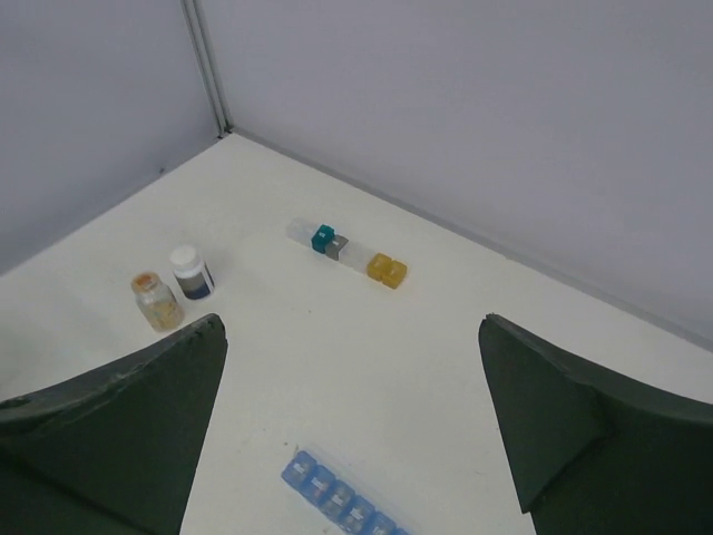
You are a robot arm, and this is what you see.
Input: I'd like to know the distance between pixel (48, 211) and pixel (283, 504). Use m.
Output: Approx. 0.722 m
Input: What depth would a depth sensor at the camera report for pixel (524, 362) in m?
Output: Approx. 0.111 m
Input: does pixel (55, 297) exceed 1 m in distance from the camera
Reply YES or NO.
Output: NO
